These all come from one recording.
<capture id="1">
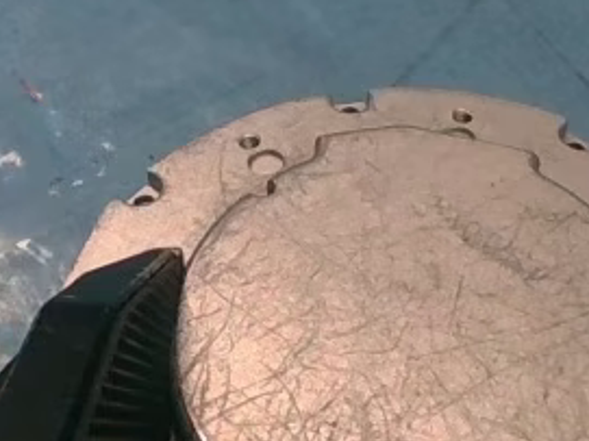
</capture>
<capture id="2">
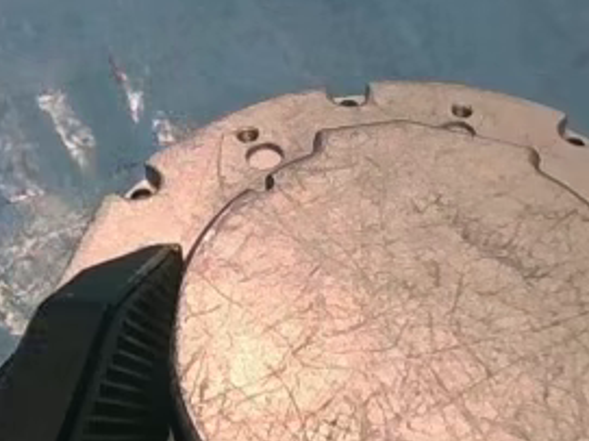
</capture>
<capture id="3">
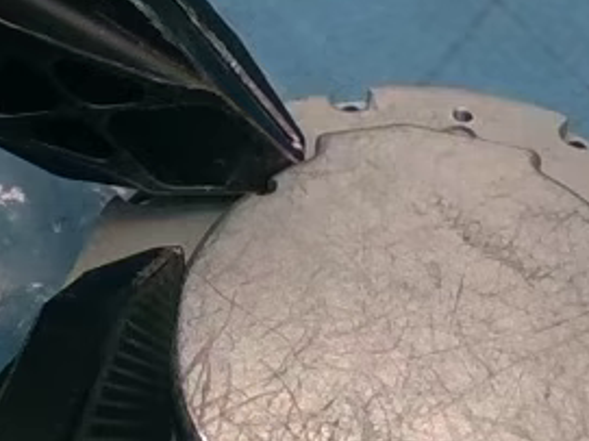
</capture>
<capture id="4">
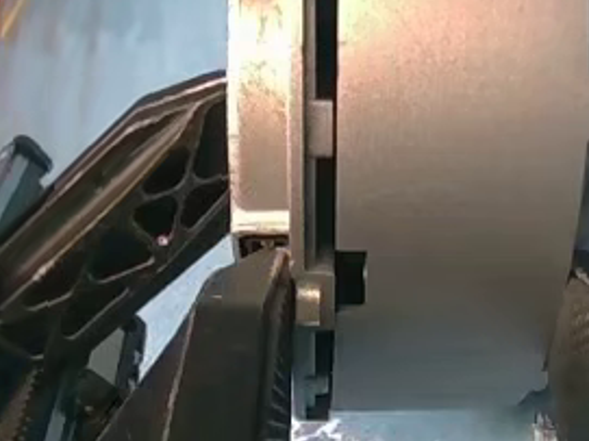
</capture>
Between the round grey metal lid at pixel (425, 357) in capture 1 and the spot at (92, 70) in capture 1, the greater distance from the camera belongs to the spot at (92, 70) in capture 1.
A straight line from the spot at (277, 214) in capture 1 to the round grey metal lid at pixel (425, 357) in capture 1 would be 2.7 cm long.
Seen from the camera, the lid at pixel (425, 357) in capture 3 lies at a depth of 9.3 cm.
